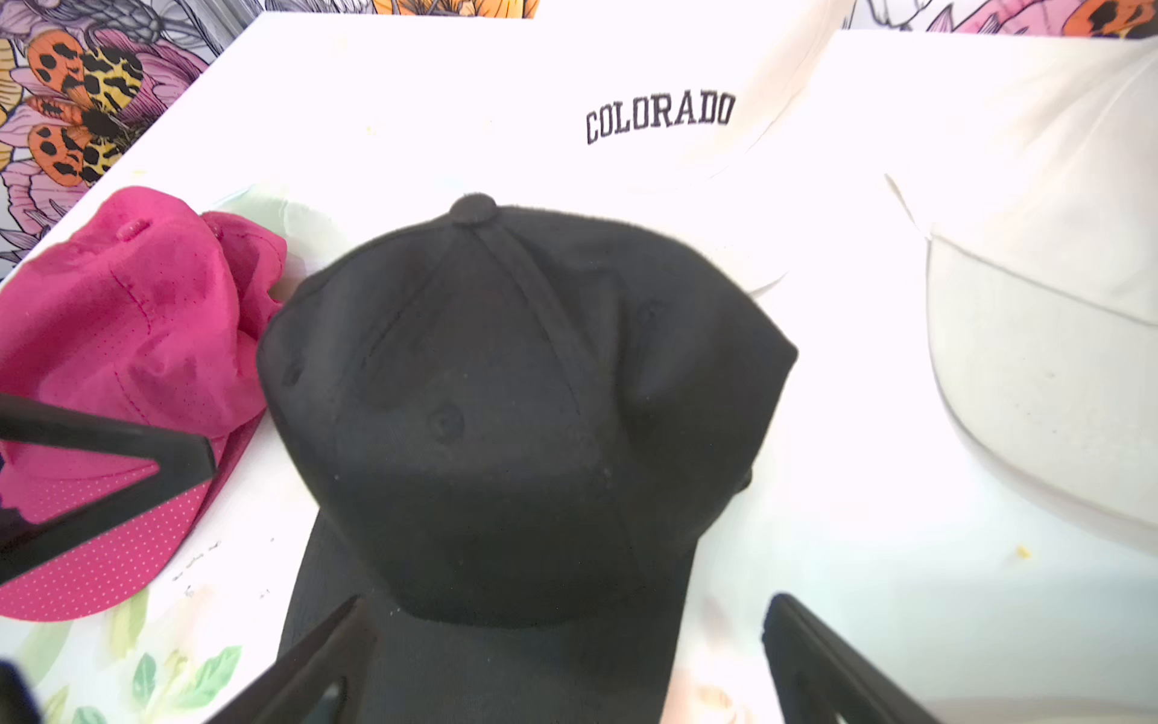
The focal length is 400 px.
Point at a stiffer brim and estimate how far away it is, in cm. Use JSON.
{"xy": [502, 677], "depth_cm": 15.8}
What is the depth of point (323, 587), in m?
0.182
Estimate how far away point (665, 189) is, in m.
0.251
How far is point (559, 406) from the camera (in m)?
0.116
